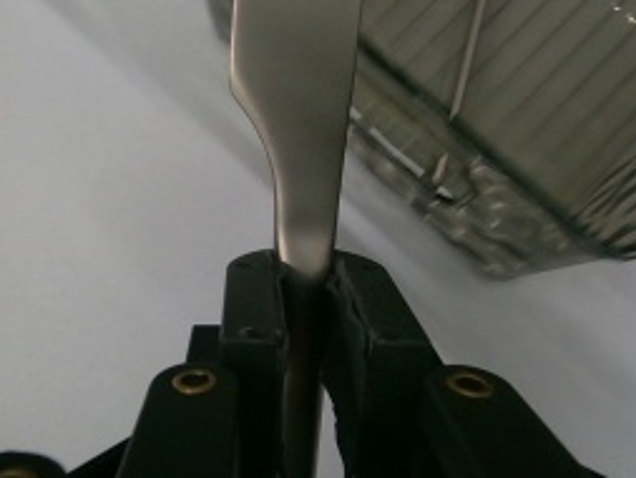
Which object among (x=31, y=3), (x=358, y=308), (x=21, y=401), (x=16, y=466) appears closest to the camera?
(x=16, y=466)

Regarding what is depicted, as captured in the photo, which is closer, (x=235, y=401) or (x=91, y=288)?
(x=235, y=401)

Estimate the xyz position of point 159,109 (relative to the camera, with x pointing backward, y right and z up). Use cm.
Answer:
(-20.7, -6.2, 5.0)

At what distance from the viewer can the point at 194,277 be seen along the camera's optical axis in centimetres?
19.7

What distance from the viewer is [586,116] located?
0.694 ft

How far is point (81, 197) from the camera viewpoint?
201 mm

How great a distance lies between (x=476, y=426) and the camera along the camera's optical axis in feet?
0.207

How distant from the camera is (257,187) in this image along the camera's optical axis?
0.203 metres

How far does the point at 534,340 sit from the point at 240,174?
11.8cm

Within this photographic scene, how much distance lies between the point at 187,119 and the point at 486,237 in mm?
116

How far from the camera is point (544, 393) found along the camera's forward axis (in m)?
0.194

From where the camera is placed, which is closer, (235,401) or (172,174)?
(235,401)

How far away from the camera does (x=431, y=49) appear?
215mm

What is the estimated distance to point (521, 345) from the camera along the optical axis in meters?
0.196

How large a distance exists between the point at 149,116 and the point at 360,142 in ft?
0.271

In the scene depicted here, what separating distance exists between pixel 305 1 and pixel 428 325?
0.453 ft

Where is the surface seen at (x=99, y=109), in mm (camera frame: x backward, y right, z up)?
(-207, -86, 51)

